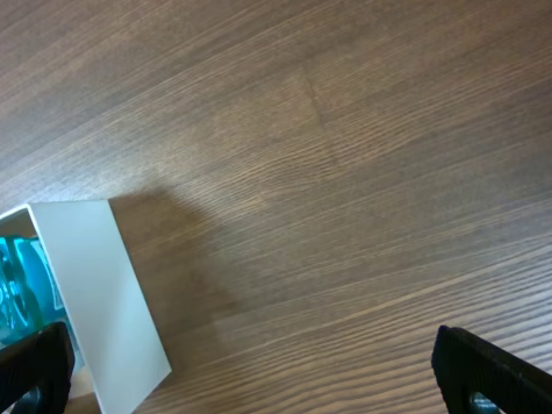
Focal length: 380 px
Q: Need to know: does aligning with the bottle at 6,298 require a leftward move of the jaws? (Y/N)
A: Y
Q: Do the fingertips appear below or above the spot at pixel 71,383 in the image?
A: above
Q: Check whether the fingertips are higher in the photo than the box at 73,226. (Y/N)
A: N
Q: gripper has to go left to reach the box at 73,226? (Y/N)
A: Y
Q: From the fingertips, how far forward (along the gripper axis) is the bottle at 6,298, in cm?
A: 13.1
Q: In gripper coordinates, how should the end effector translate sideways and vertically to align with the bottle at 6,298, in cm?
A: left by 17.5 and down by 9.3
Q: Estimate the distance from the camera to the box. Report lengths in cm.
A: 32.0
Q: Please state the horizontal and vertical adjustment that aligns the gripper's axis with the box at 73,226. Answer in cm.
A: left by 16.2 and down by 7.9
